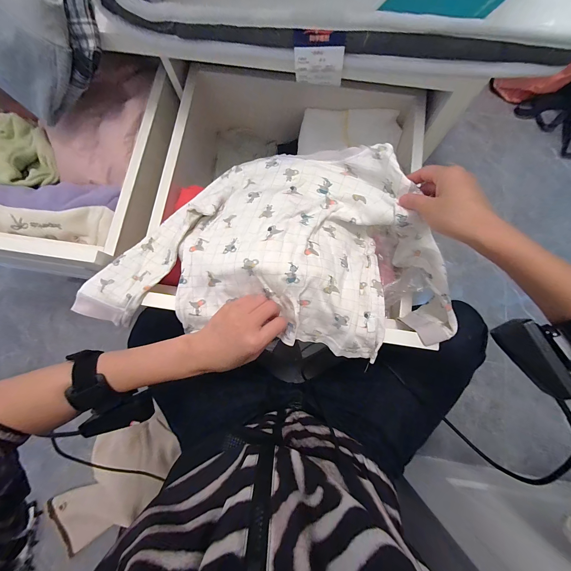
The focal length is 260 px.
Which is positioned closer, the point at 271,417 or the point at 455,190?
the point at 455,190

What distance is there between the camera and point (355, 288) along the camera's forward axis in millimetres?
333

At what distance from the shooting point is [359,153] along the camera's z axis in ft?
1.19

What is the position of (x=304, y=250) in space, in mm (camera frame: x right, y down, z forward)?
(24, -43, 318)

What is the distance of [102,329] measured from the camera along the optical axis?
69.2 centimetres

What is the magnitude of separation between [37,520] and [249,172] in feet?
3.17

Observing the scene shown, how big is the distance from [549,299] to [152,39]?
624 mm

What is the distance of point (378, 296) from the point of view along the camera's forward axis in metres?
0.33

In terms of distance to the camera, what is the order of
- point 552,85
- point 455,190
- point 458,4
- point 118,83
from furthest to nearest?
point 552,85 > point 118,83 > point 458,4 > point 455,190

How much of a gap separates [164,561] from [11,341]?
924 mm

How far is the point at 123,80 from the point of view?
51.1cm

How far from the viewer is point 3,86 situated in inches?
17.28

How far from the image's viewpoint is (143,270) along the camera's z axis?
38.1cm

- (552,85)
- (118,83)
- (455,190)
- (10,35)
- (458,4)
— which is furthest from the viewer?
(552,85)

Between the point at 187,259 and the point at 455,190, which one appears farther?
the point at 187,259

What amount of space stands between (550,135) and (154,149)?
45.12 inches

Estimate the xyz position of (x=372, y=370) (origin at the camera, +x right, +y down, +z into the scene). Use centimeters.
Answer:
(16.0, 15.6, 47.0)

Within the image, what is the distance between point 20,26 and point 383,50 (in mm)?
516

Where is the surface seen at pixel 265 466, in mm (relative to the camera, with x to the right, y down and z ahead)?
(-18, 164, 231)

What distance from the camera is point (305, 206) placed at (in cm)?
34.5

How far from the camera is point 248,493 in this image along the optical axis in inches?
8.15

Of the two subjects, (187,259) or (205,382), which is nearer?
(187,259)

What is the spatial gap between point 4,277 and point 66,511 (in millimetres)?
671
